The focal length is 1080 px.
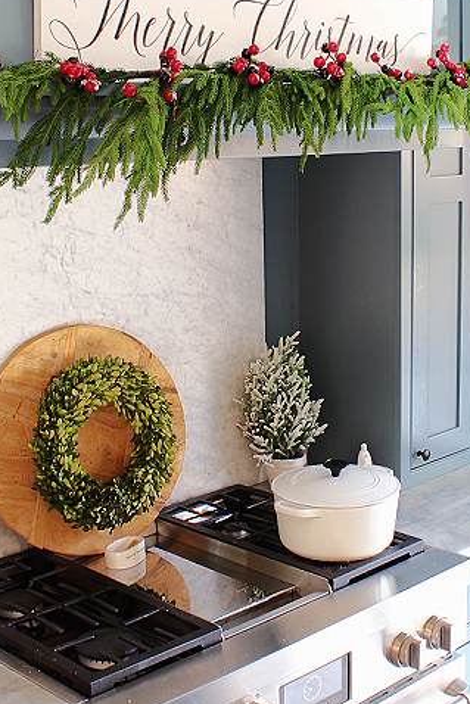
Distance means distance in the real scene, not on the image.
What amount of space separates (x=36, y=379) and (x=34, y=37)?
2.46 ft

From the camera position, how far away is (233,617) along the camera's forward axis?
198 cm

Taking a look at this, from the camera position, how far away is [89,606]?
1.98 meters

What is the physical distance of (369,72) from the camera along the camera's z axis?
84.8 inches

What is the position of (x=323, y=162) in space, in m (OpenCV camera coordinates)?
(0.21, -0.46, 2.60)

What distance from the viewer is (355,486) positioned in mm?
2140

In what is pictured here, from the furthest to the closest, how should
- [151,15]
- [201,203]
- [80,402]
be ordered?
[201,203] → [80,402] → [151,15]

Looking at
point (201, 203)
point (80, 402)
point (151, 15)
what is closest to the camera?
point (151, 15)

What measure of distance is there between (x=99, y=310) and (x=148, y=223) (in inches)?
8.9

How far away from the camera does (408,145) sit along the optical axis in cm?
223

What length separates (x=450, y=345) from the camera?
107 inches

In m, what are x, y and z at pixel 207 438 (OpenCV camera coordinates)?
(-0.06, 0.20, 2.56)

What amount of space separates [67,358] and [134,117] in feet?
2.49

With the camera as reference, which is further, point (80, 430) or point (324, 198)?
point (324, 198)

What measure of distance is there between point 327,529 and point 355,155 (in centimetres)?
94

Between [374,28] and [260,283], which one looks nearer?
[374,28]

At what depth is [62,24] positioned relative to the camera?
1.67 metres

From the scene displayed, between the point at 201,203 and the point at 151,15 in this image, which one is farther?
the point at 201,203

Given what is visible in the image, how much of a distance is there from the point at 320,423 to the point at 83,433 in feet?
2.46

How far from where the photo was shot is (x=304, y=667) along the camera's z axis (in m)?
1.90

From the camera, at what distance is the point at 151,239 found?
2.38 m

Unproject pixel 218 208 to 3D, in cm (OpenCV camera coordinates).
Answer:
(-4, -34, 252)

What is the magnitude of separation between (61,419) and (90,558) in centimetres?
34
